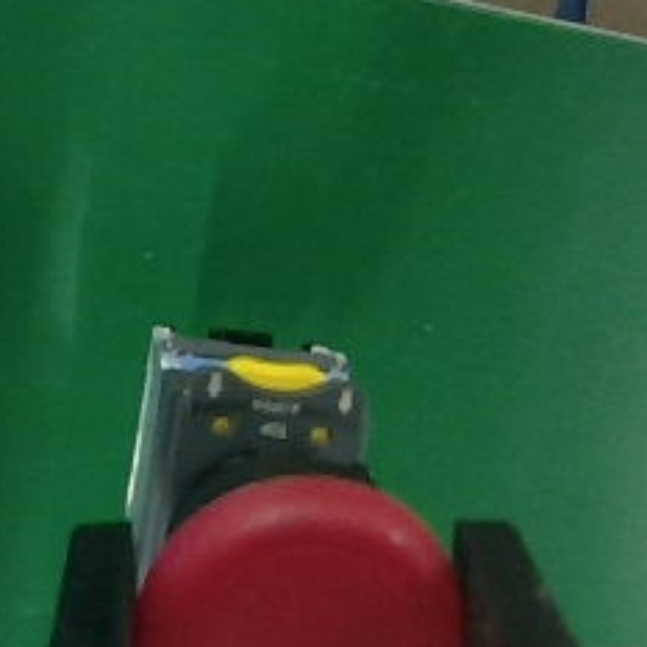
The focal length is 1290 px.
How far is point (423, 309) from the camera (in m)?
0.258
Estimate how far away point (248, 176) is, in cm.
24.8
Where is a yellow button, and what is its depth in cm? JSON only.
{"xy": [279, 376], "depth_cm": 17.4}
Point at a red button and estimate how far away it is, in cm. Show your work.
Pixel: (298, 623)
Endpoints: (137, 640), (462, 640)
Span in the image = 462 - 137 = 325 px
Physical span: about 3.5 cm
Distance from the camera = focal length * physical span / span in the image = 1290 * 3.5 / 325 = 13.9 cm
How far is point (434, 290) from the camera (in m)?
0.258
